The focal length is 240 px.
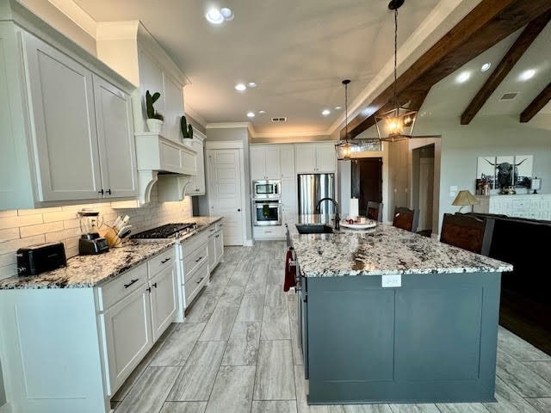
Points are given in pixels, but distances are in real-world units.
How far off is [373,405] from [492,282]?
3.36 ft

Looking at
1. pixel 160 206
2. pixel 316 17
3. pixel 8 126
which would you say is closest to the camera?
pixel 8 126

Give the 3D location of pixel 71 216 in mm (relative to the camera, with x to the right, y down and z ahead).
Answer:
(-1595, 78, 1908)

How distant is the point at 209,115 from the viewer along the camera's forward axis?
16.4ft

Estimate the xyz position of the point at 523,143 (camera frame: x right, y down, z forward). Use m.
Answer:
(5.51, -1.40, 5.40)

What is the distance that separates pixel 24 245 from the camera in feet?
5.09

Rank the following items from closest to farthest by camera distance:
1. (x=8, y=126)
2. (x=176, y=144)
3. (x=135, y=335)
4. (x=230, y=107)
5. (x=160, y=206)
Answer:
(x=8, y=126), (x=135, y=335), (x=176, y=144), (x=160, y=206), (x=230, y=107)

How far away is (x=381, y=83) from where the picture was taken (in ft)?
11.4

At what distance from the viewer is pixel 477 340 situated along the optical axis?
145 cm

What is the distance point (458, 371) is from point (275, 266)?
2.93m

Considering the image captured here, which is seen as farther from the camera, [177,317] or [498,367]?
[177,317]

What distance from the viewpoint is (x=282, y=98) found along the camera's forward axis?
4.18m

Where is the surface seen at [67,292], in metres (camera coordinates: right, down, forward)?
(-1.16, 0.48, 1.36)

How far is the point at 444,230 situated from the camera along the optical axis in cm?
211

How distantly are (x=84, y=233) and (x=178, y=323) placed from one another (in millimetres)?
1247

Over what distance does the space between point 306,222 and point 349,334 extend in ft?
5.59

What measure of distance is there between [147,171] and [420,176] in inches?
301

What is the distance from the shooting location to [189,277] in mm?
2732

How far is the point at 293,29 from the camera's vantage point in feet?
7.73

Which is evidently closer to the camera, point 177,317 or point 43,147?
point 43,147

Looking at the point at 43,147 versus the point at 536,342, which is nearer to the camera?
the point at 43,147

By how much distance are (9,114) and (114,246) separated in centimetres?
118

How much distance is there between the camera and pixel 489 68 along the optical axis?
4.25 m
